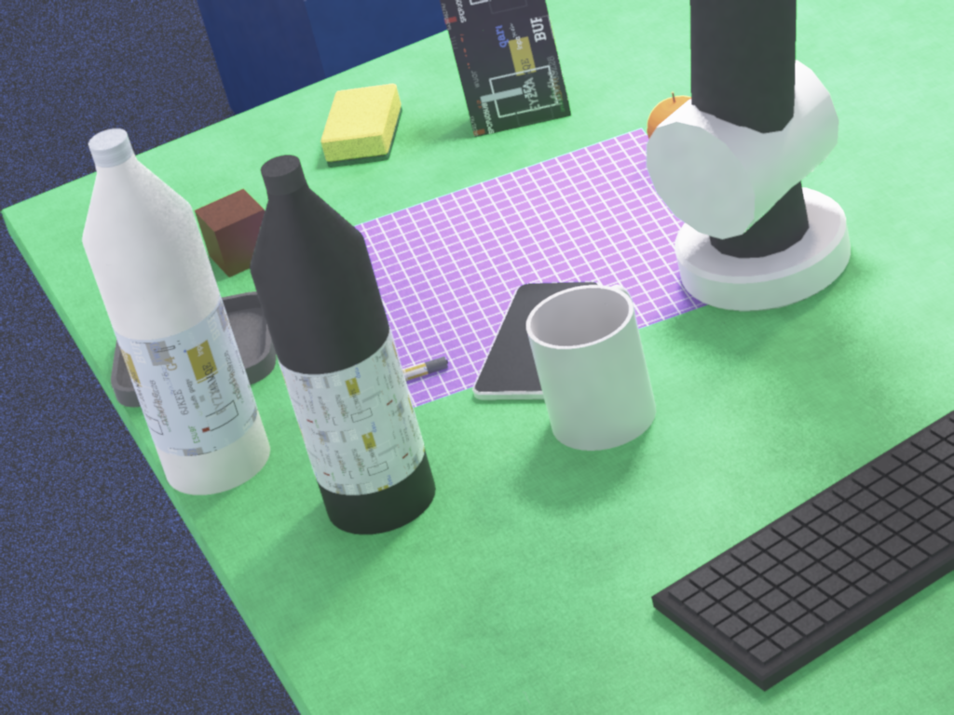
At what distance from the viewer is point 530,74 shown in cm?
254.9

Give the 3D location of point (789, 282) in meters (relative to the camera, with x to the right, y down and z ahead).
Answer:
(0.255, -0.061, 2.226)

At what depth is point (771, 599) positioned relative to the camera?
1922 millimetres

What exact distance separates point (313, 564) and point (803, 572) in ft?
1.28

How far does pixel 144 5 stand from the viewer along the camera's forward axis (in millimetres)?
4813

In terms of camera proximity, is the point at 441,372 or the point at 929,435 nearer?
the point at 929,435

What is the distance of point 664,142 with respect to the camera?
2.20m

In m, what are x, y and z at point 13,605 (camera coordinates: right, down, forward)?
(-0.586, 0.314, 3.455)

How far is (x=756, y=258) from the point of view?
224.6 centimetres

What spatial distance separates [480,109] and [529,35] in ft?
0.29

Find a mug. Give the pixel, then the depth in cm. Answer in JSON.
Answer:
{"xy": [592, 367], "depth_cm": 209.3}

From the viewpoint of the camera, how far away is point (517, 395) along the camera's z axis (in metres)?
2.21

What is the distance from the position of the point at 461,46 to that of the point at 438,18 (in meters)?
1.16

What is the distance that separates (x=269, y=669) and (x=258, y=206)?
0.93 m

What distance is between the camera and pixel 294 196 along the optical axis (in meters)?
1.98

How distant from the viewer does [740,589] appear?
194.2 cm

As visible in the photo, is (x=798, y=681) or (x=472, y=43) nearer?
(x=798, y=681)

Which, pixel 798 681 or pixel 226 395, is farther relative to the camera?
pixel 226 395
